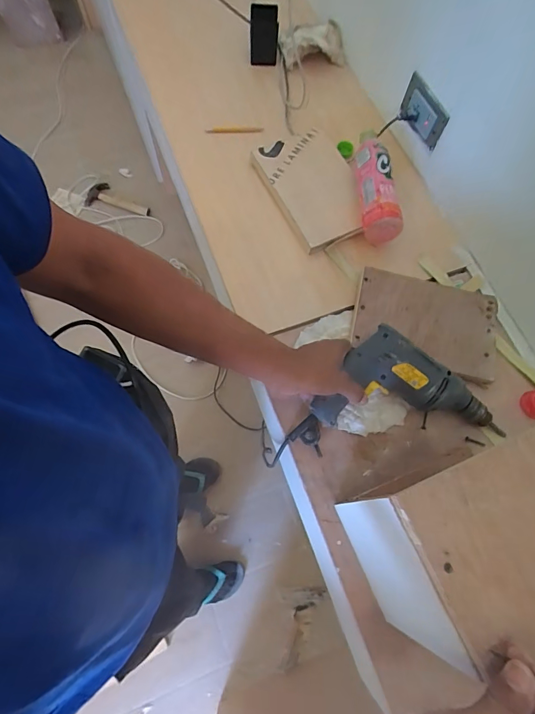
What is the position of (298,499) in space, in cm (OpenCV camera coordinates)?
(6.3, 28.5, 79.1)

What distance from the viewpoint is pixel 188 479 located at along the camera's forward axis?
1.408 m

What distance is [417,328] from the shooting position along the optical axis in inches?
24.59

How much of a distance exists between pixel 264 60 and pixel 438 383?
2.602 ft

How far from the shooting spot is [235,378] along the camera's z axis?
60.69 inches

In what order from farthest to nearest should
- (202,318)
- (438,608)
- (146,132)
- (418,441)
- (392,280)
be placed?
(146,132) > (392,280) > (418,441) > (202,318) > (438,608)

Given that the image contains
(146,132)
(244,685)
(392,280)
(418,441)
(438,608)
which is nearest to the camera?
(438,608)

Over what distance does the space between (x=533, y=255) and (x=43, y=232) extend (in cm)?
92.4

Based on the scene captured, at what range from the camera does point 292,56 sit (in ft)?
2.719

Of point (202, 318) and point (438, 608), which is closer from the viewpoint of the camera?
point (438, 608)

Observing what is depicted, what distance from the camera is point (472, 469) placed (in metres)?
0.351

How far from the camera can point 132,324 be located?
42.6cm

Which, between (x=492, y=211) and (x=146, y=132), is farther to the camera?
(x=146, y=132)

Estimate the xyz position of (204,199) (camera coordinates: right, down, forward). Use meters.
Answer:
(-0.123, -0.310, 0.773)

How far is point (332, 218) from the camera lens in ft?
2.268

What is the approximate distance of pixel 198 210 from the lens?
0.772m

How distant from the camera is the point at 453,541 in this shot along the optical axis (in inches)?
12.87

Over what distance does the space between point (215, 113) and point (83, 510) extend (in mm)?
1119

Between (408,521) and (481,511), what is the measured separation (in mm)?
65

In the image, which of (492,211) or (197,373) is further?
(197,373)

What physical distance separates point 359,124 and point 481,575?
0.954 meters

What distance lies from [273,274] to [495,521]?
49.2 centimetres

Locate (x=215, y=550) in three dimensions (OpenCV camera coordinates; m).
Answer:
(-0.184, 0.683, 1.389)
